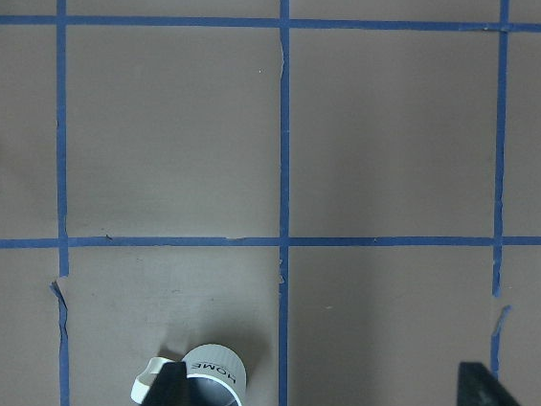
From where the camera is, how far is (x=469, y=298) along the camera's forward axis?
0.490m

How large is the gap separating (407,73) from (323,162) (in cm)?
13.5

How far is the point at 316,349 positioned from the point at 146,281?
20.2 centimetres

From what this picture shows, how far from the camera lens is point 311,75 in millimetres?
486

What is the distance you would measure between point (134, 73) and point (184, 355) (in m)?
0.312

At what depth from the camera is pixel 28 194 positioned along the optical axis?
48.6 cm

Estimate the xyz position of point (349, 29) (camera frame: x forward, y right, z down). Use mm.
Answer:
(486, 86, -189)

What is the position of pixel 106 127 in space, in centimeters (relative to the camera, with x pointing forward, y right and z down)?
(48.6, -17.6, -8.1)

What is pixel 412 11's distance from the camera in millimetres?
486

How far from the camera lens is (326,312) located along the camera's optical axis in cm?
49.0

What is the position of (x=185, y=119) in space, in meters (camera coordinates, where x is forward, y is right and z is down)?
(0.486, -0.092, -0.090)

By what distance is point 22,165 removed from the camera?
0.486m

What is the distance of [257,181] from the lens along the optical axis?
1.600 feet

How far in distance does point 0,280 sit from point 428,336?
0.474 m

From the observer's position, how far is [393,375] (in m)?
0.491

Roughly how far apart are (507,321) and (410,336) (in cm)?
11.3

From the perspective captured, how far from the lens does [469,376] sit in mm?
133

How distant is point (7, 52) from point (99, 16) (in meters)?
0.104
